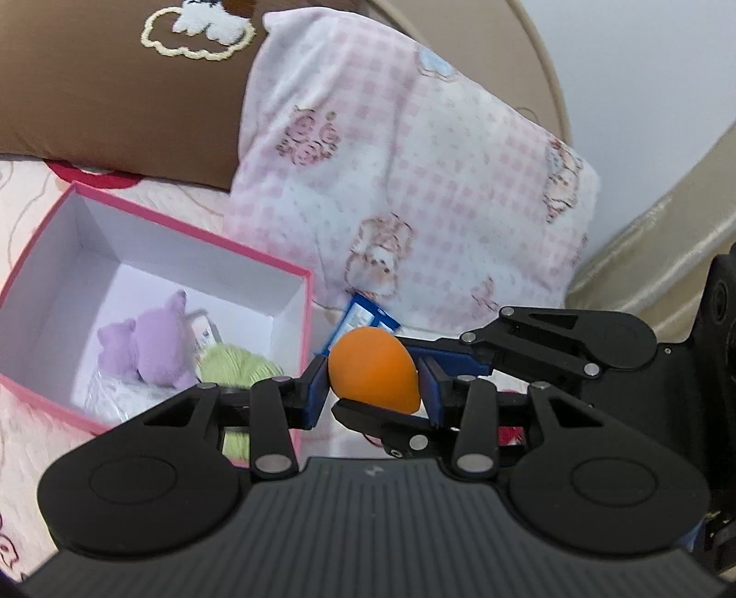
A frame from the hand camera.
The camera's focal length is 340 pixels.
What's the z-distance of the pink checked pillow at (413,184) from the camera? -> 44.5 cm.
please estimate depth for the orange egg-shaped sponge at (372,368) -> 14.3 cm.
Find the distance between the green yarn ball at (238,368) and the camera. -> 28.5 cm.
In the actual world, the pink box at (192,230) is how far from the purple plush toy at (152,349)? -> 12.2 cm.
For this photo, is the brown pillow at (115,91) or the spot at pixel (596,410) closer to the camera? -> The spot at pixel (596,410).
